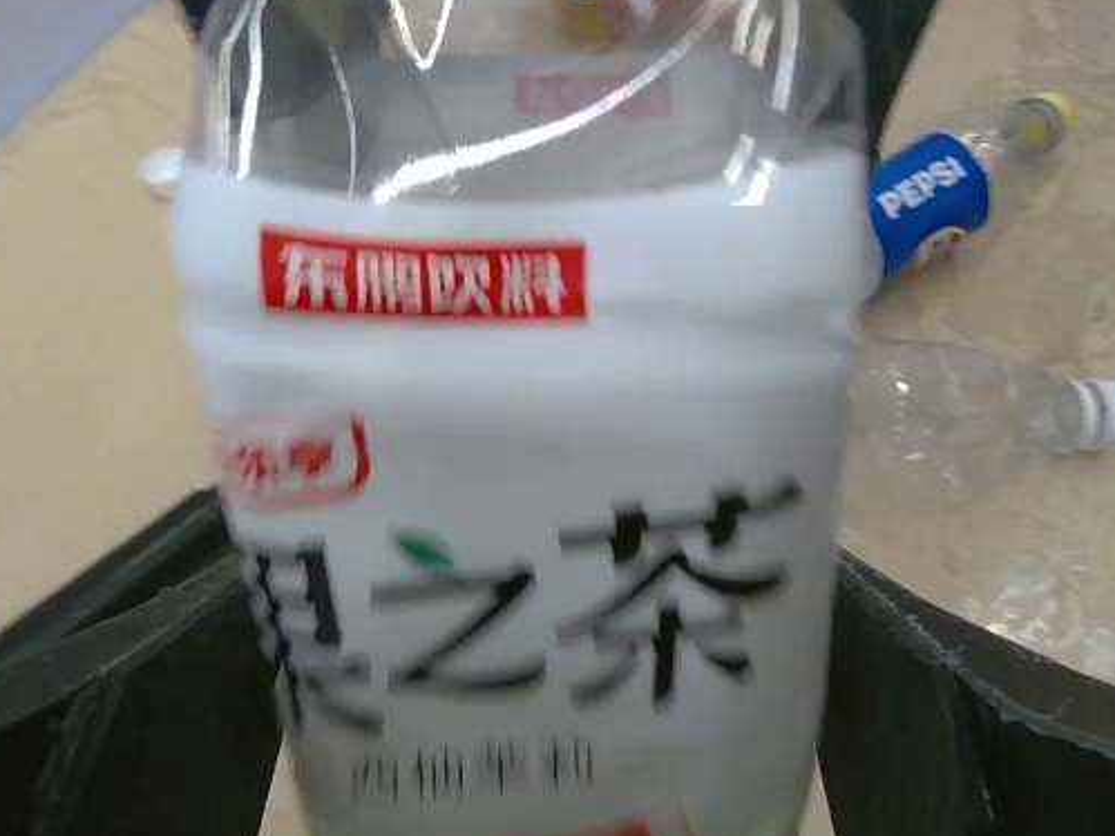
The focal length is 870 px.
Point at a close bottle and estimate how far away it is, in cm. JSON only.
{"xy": [535, 537], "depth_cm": 8.1}
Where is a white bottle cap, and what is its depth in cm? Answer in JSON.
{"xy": [1100, 410], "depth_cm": 36.2}
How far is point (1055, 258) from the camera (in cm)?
44.7
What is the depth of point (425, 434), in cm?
7.6
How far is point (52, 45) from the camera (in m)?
0.631
